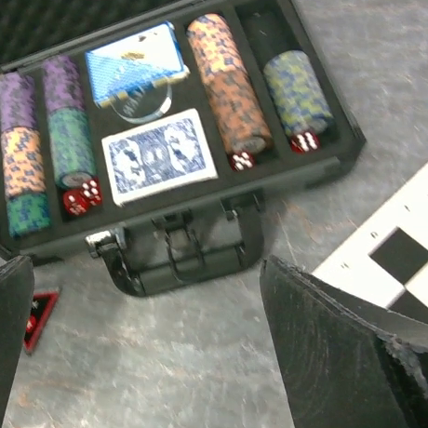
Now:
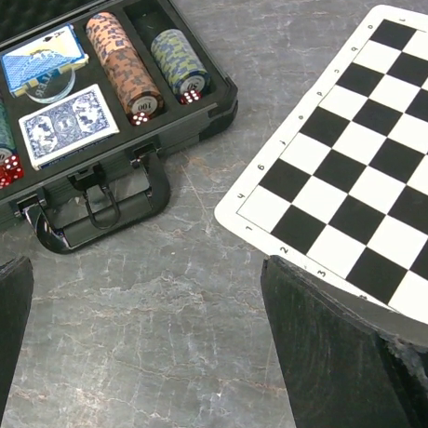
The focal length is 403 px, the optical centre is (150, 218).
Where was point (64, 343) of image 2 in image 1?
[129, 395]
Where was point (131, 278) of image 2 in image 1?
[207, 338]
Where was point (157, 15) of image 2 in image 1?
[273, 17]
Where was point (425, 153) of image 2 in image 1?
out of view
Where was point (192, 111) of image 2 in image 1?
[305, 162]
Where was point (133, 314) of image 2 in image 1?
[204, 380]
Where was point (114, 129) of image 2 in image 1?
[211, 173]
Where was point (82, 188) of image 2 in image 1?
[165, 229]
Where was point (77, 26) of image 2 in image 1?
[178, 25]
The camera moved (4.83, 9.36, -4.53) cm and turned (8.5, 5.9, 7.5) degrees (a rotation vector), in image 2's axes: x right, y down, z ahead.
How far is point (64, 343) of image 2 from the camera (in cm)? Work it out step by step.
Same point in image 1: (129, 395)
Lens distortion: small
With the camera's turn undone = (129, 395) rotated by (-8.5, -5.9, -7.5) degrees = (113, 478)
Disparity in y = 478 - 343 = 135 px
Pixels from centre = 478 - 218 = 260 px
Depth = (focal length * move down - pixels from centre * move ahead) / disparity = (403 * 9.36 - 260 * (-4.53)) / 135 = (3772.08 - (-1177.8)) / 135 = 4949.88 / 135 = 36.7 cm
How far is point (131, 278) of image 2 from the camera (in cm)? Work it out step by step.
Same point in image 1: (207, 338)
Lens distortion: small
With the camera's turn undone = (207, 338) rotated by (-8.5, -5.9, -7.5) degrees = (187, 398)
Disparity in y = 398 - 278 = 120 px
Pixels from centre = 398 - 218 = 180 px
Depth = (focal length * move down - pixels from centre * move ahead) / disparity = (403 * 9.36 - 180 * (-4.53)) / 120 = (3772.08 - (-815.4)) / 120 = 4587.48 / 120 = 38.2 cm
